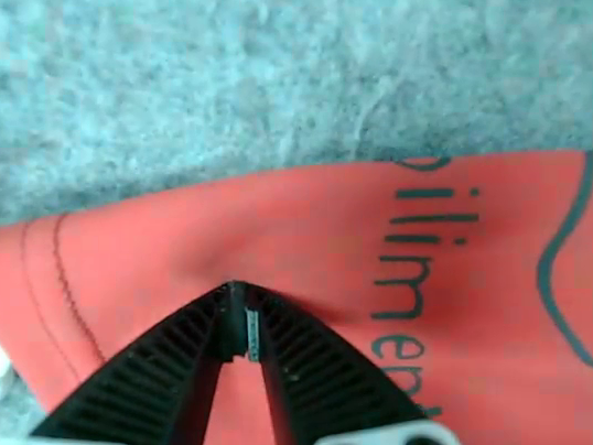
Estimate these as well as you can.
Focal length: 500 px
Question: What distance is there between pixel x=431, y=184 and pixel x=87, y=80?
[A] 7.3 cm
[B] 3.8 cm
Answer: A

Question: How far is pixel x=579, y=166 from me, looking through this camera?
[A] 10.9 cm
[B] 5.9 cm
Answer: A

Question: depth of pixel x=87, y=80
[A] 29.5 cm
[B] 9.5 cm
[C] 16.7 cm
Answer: B

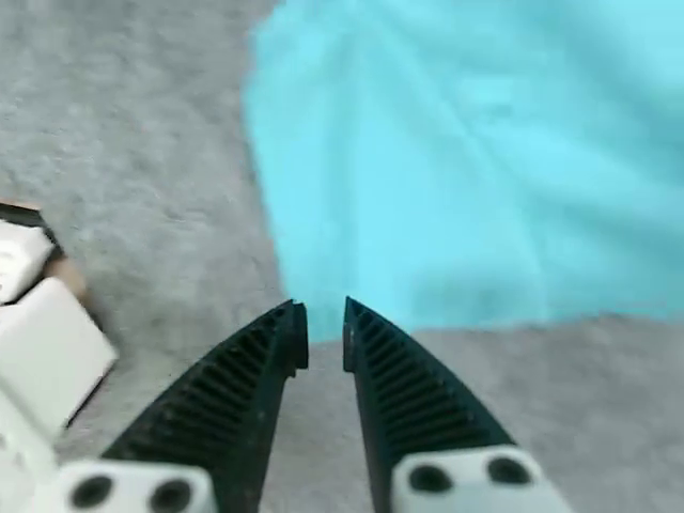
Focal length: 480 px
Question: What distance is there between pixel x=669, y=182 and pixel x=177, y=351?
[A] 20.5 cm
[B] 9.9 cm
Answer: A

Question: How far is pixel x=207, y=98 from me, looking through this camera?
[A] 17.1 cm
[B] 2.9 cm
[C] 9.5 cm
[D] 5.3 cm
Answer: A

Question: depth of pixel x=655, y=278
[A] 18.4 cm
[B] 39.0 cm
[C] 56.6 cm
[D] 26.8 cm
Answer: A

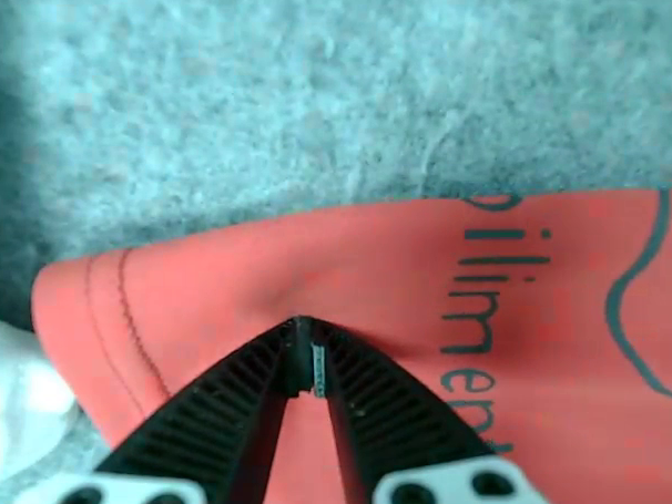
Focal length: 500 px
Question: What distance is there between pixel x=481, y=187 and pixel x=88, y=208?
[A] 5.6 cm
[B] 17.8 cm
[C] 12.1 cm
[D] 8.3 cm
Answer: D

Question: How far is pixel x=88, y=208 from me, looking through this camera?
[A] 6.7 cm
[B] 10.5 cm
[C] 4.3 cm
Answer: B

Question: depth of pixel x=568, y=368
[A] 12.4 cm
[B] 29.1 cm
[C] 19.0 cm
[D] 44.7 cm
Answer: A

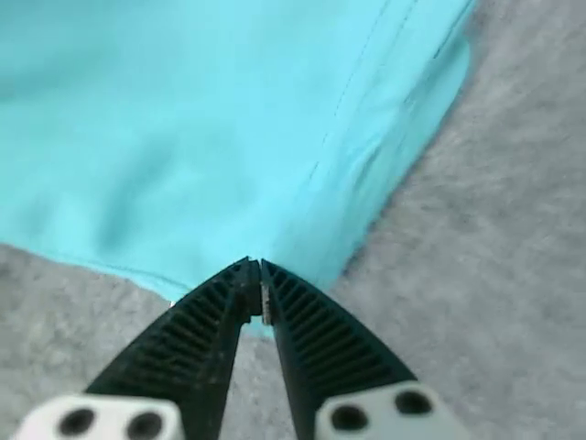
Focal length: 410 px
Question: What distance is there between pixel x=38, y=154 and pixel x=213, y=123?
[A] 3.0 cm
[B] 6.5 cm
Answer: B

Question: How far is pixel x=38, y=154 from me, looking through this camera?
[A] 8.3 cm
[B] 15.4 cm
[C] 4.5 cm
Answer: B

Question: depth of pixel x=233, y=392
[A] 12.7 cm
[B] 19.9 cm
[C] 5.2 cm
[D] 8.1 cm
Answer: B

